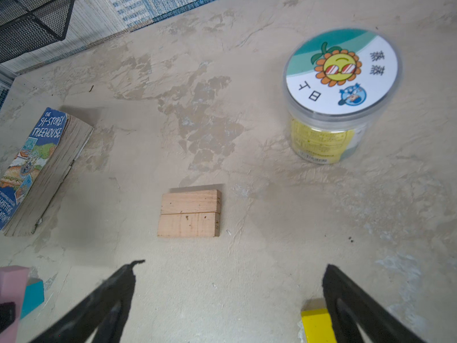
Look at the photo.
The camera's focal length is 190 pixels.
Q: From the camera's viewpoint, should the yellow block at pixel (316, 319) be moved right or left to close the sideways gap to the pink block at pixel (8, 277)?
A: left
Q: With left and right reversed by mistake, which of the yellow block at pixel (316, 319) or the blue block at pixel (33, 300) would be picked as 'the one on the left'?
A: the yellow block
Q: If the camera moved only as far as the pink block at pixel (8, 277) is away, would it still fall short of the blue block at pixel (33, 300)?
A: yes
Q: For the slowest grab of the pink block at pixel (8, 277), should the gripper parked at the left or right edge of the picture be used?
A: right
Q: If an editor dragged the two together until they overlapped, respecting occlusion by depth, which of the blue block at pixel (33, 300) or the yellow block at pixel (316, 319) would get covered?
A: the blue block
